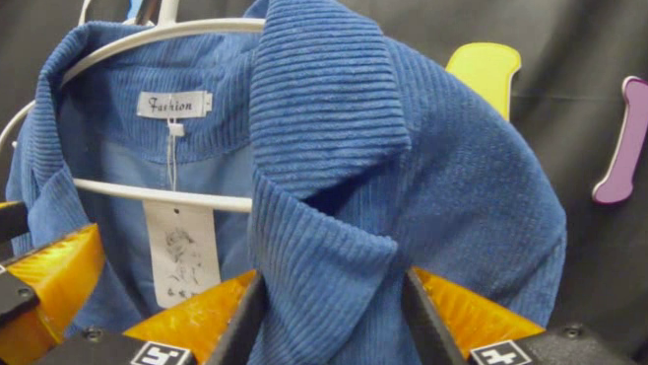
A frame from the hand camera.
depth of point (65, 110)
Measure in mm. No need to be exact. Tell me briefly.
Around 160 millimetres.
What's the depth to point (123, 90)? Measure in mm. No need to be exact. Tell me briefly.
Looks like 166 millimetres.
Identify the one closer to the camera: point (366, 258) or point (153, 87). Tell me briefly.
Point (366, 258), by the look of it.
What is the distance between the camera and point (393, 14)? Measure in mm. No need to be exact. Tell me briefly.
Around 522 millimetres.
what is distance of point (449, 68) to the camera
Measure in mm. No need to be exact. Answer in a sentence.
I'd say 495 millimetres.
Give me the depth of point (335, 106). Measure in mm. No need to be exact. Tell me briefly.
111 millimetres, roughly.
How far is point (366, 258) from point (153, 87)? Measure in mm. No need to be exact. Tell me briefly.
Roughly 163 millimetres.
